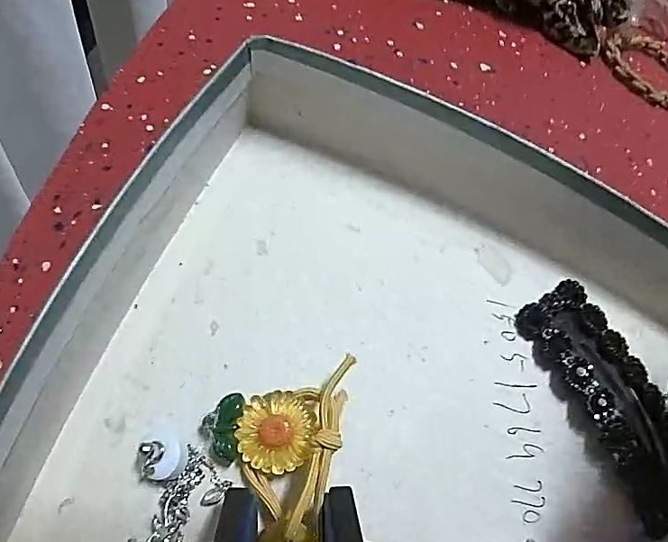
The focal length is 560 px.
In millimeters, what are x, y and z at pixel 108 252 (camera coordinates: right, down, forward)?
(-51, -5, 119)

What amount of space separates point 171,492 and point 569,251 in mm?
134

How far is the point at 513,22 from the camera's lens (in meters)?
0.236

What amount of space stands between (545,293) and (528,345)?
18mm

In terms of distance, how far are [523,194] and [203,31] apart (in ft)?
0.434

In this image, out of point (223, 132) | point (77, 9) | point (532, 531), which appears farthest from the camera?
point (77, 9)

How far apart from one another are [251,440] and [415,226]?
7.9 centimetres

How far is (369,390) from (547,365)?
0.178ft

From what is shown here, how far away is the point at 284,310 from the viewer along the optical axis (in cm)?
14.6

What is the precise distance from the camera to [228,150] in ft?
0.548

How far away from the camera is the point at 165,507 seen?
11.8 cm

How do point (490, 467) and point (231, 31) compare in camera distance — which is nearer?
point (490, 467)

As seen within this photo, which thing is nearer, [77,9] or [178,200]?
[178,200]

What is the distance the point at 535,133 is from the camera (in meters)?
0.200

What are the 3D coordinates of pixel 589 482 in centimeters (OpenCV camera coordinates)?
(7.3, 5.6, 13.7)

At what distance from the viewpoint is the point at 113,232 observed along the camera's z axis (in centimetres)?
11.9

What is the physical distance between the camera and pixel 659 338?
0.537ft

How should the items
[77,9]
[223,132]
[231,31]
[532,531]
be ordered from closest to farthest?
[532,531]
[223,132]
[231,31]
[77,9]

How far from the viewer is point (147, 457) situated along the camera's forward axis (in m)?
0.122

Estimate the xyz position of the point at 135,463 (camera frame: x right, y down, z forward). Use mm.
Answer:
(-48, 46, 122)

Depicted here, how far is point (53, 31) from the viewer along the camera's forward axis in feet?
1.169
